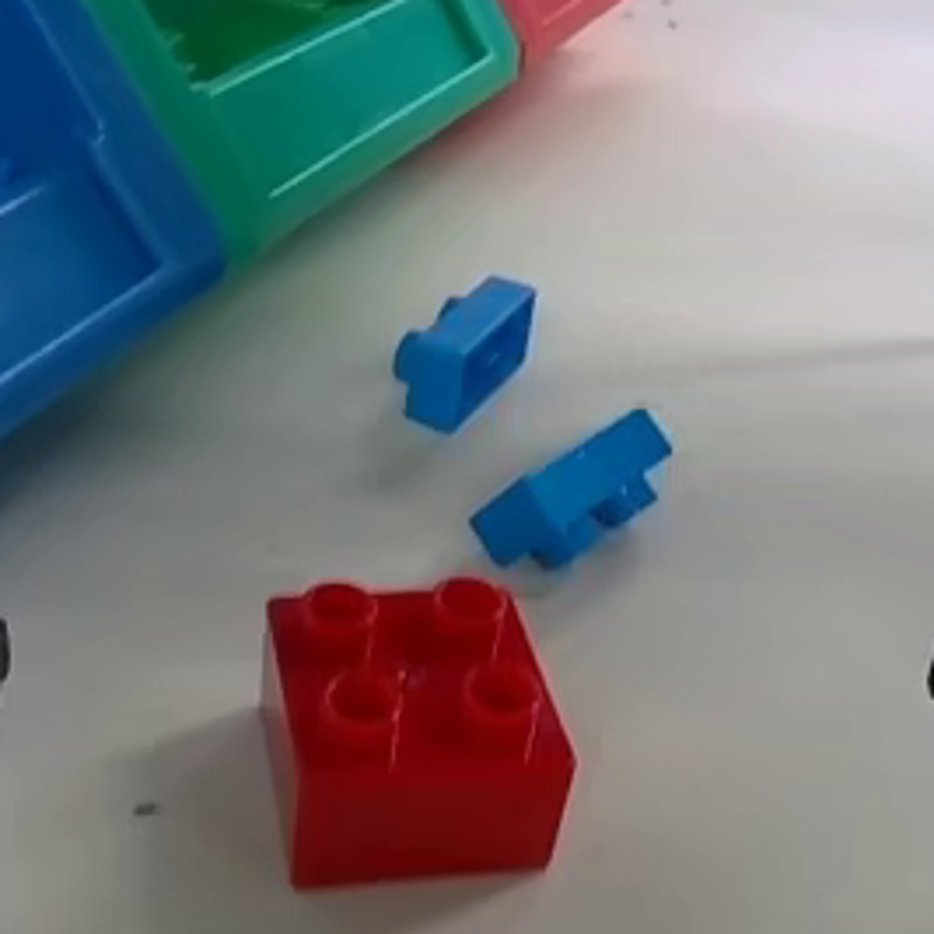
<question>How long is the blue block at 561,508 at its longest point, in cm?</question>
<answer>Around 3.3 cm</answer>
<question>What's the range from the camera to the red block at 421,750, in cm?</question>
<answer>Around 15.5 cm</answer>
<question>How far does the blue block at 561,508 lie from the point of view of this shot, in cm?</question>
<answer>Around 20.1 cm</answer>
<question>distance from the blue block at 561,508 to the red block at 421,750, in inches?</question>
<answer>Around 2.3 in</answer>
